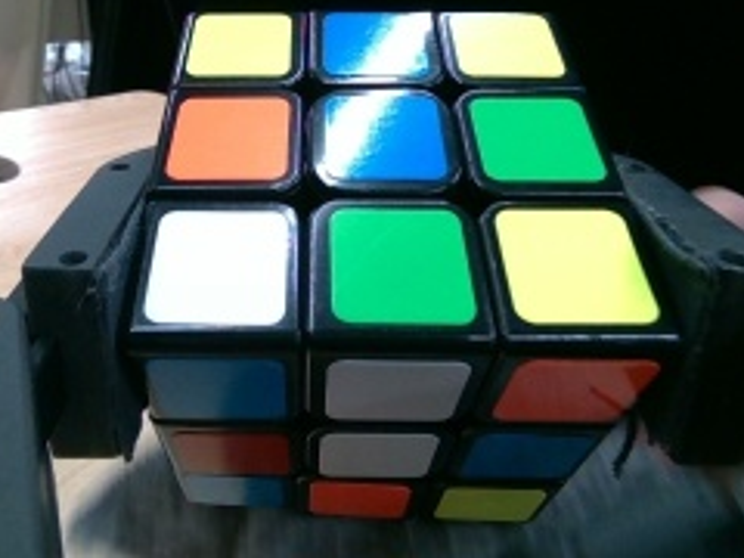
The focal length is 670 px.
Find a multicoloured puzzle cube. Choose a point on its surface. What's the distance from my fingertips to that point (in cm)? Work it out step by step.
Where the fingertips would meet: at (361, 224), depth ~ 11.2 cm
Multicoloured puzzle cube: at (404, 330), depth ~ 7.6 cm
Forward = object depth - fingertip depth = 7.6 - 11.2 = -3.6 cm
Right of the fingertips ~ 0.1 cm
Down from the fingertips ~ 1.0 cm
Total distance = sqrt(forward**2 + right**2 + down**2) = sqrt((-3.6)**2 + 0.1**2 + 1.0**2) = 3.7 cm
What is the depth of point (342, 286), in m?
0.080
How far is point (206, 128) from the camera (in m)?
0.096
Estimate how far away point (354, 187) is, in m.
0.089
